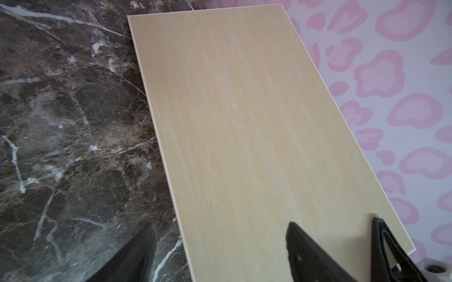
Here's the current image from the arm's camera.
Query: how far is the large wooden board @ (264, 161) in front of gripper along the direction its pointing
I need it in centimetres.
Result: The large wooden board @ (264, 161) is 13.4 cm ahead.
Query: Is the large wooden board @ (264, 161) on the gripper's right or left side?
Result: It's right for the large wooden board @ (264, 161).
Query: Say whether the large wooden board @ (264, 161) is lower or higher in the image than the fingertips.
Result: The large wooden board @ (264, 161) is higher in the image.
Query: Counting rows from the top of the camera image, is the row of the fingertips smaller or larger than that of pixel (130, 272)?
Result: The row number is smaller for the fingertips.
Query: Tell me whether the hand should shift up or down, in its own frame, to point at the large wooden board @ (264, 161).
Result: In the gripper's own frame, pointing straight at the large wooden board @ (264, 161) requires the gripper to move down.
